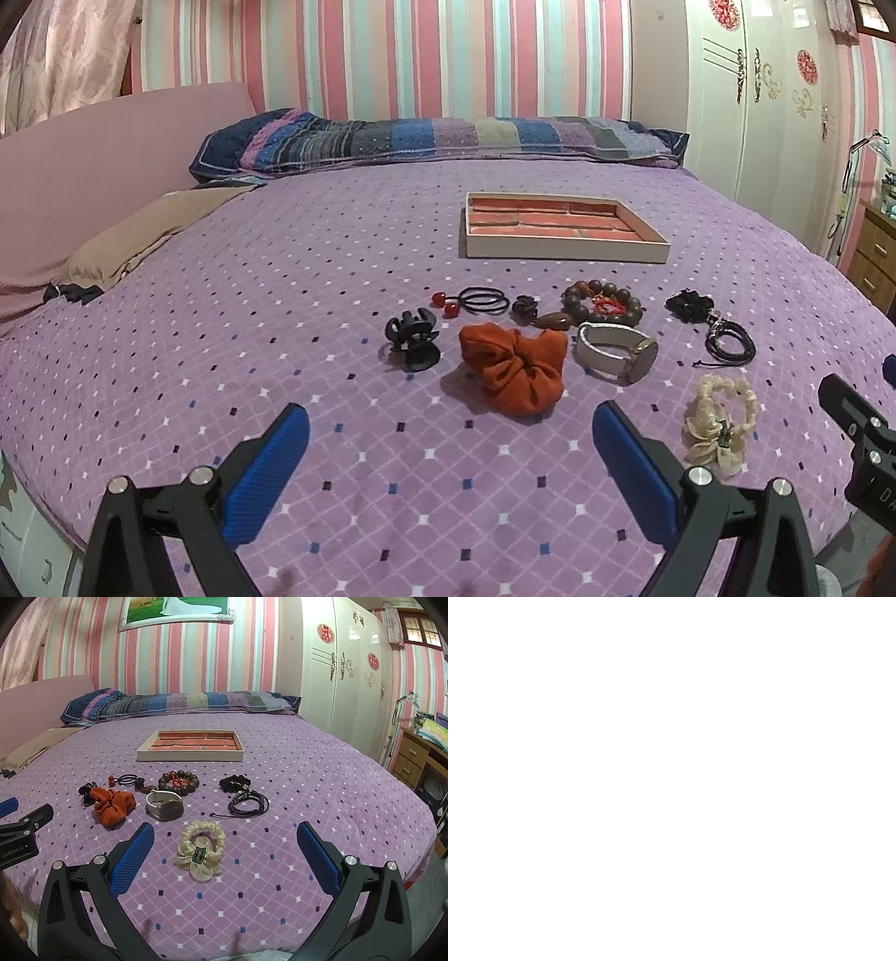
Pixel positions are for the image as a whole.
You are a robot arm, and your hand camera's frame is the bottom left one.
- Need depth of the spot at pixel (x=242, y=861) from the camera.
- Roughly 23.1 cm.
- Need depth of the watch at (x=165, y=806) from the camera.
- Roughly 28.3 cm.
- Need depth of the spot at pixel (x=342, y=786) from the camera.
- Roughly 40.1 cm.
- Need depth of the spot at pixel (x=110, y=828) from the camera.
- Roughly 25.3 cm.
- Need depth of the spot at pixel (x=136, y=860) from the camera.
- Roughly 8.0 cm.
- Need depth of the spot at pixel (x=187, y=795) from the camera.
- Roughly 35.9 cm.
